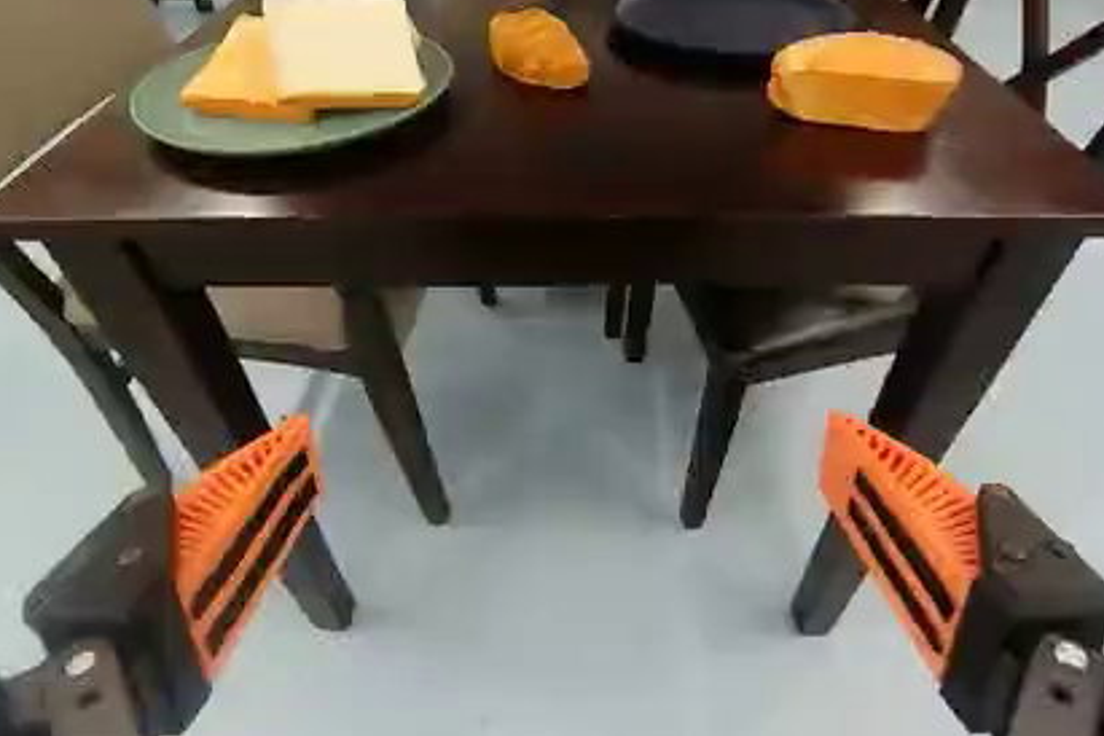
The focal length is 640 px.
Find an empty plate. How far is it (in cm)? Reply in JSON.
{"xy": [721, 20], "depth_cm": 68.7}
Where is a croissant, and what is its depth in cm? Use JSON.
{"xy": [543, 49], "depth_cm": 55.5}
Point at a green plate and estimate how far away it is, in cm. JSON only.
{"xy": [380, 127], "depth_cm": 47.6}
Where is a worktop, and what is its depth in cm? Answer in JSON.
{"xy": [600, 173], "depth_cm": 45.9}
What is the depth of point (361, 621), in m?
0.92
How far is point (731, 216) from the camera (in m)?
0.42
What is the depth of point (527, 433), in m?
1.15
